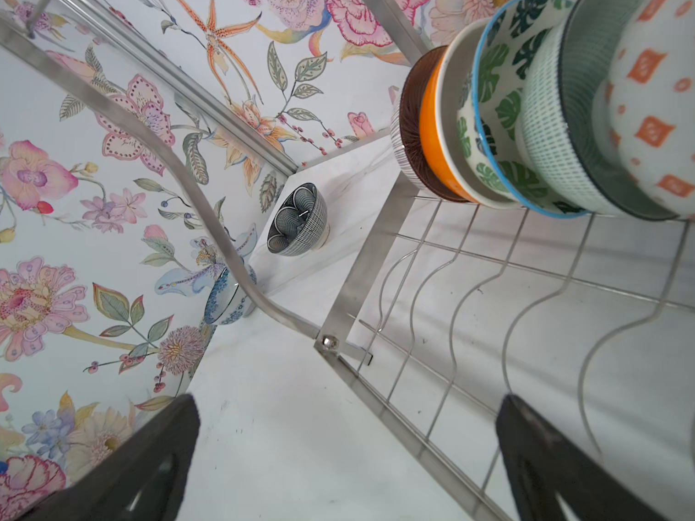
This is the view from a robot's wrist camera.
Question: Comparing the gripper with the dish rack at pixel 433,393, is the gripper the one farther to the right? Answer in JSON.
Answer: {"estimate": false}

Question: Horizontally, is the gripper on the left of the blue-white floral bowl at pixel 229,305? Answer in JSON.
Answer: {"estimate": false}

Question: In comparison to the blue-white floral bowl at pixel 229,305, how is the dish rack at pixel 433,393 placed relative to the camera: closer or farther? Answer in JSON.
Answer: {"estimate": "closer"}

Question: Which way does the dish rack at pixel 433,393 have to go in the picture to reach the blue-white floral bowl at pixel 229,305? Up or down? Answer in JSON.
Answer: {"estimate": "up"}

